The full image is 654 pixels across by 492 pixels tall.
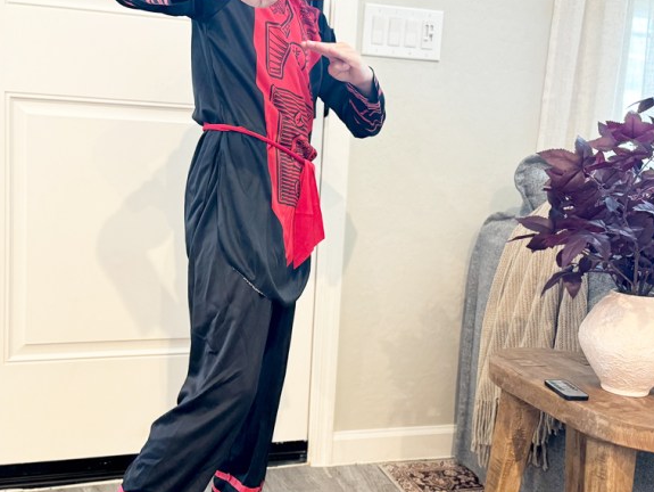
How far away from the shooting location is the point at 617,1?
189cm

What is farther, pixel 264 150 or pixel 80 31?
pixel 80 31

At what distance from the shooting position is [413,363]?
6.59ft

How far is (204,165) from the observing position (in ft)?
3.95

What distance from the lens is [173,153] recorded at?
171cm

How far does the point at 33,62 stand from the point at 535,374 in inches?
48.9

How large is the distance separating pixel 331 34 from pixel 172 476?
866mm

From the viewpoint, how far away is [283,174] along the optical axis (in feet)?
4.01

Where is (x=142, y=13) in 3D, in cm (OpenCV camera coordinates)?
(-43, -54, 163)

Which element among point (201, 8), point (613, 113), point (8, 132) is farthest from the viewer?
point (613, 113)

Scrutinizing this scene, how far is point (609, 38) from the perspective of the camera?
190cm

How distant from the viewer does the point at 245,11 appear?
1.17 metres

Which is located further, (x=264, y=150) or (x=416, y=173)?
(x=416, y=173)

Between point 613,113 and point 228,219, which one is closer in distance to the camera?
point 228,219

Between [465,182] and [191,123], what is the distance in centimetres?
77

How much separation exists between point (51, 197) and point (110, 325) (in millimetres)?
335

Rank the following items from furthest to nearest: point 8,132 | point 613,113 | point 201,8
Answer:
point 613,113 → point 8,132 → point 201,8

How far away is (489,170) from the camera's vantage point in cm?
201

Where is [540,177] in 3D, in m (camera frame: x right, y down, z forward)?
(0.52, -0.17, 1.76)

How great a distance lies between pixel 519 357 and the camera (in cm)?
140

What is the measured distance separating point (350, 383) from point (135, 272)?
0.65 metres

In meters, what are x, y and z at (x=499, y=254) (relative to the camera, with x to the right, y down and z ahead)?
(0.43, 0.02, 1.82)

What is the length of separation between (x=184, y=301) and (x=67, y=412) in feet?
1.25
